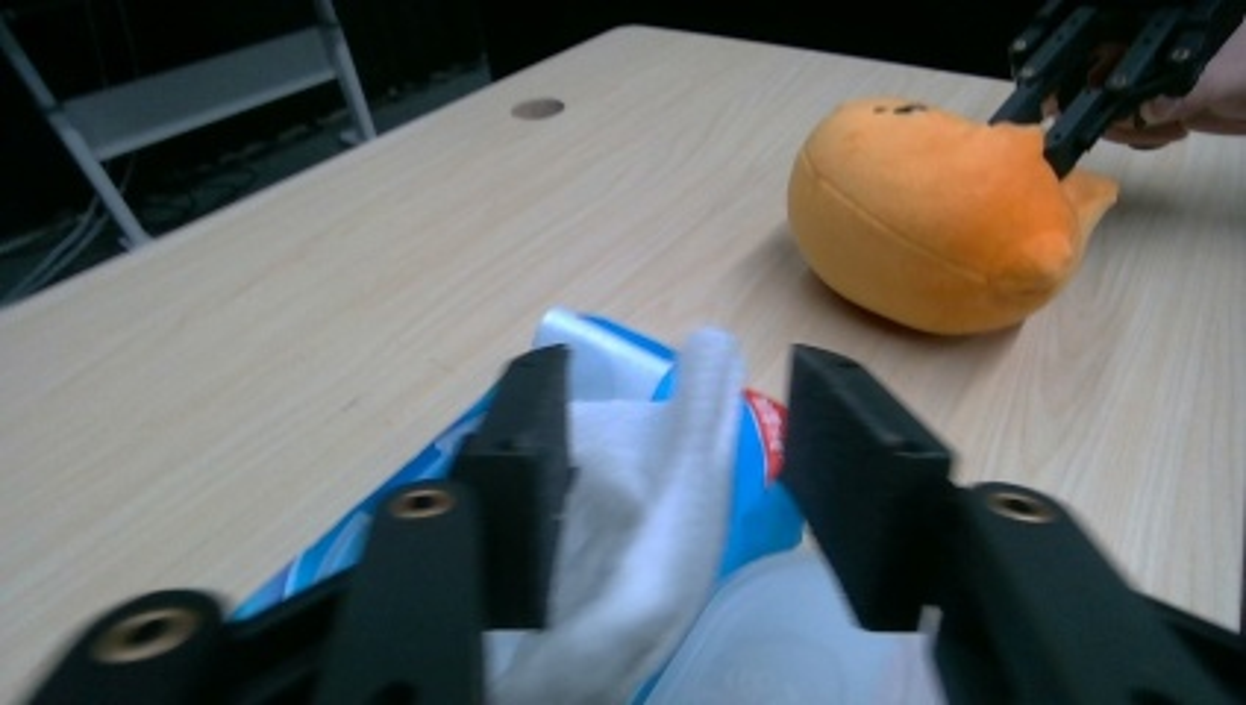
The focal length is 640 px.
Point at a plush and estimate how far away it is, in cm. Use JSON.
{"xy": [941, 224], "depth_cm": 26.6}
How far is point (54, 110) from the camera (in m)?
1.431
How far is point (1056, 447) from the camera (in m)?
0.268
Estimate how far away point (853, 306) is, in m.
0.345
